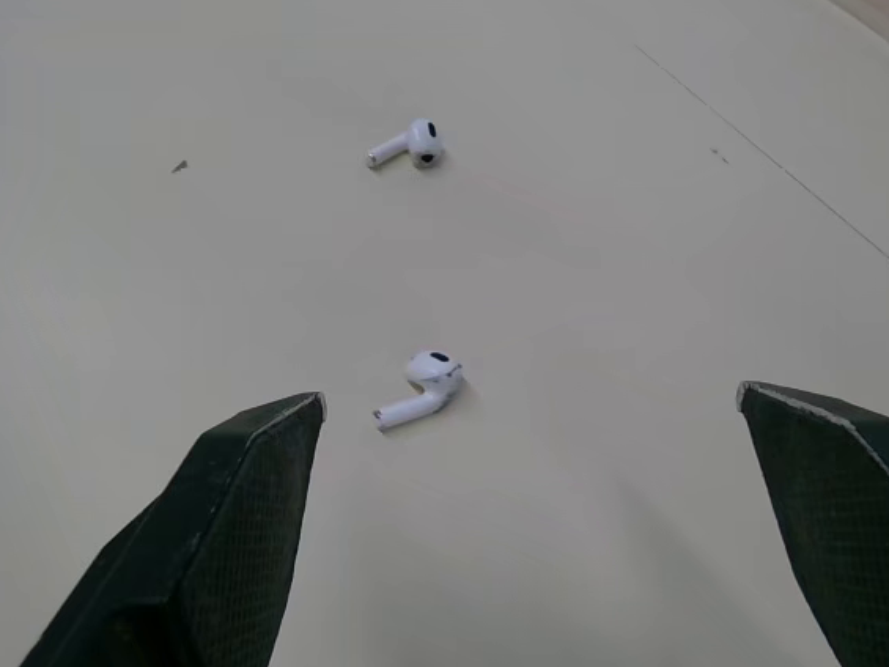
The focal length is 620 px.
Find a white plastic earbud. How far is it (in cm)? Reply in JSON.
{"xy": [431, 372], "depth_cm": 18.3}
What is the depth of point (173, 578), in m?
0.057
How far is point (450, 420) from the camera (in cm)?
17.7
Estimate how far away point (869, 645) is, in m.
0.070
